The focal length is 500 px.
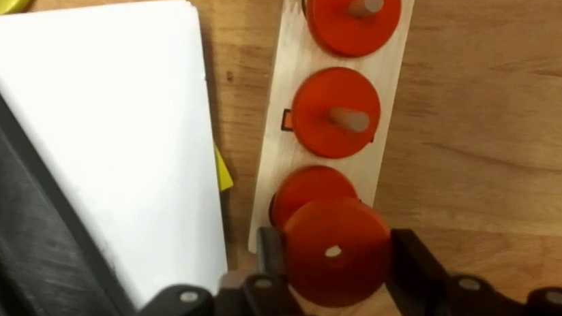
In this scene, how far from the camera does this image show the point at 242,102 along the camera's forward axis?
0.22 meters

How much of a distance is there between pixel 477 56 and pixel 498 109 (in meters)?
0.03

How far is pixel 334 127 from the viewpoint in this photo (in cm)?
20.7

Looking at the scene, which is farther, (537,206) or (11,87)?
(537,206)

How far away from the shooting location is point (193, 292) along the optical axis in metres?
0.12

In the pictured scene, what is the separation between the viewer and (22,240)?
177 mm

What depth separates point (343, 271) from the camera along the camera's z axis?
16.2cm

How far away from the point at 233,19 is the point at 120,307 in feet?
0.42

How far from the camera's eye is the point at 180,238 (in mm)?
203

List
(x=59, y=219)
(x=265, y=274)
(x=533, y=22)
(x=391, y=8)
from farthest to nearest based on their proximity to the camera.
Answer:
(x=533, y=22)
(x=391, y=8)
(x=59, y=219)
(x=265, y=274)

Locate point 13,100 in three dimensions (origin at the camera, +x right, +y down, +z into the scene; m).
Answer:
(-0.100, -0.022, 0.183)

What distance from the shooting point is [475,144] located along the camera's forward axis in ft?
0.79

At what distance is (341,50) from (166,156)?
0.08 meters

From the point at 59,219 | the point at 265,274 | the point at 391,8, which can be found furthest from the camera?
the point at 391,8

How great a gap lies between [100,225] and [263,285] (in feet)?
0.33

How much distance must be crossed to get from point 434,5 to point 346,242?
122 millimetres

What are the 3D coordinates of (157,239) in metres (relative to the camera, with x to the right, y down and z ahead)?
(-0.051, 0.034, 0.201)

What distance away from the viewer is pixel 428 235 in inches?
9.65

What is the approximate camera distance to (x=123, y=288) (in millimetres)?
199

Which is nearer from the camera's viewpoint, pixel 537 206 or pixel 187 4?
pixel 187 4

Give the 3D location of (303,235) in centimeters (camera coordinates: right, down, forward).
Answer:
(0.7, 2.5, 16.0)

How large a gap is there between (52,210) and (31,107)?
4.0 cm

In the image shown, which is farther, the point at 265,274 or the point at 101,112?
the point at 101,112
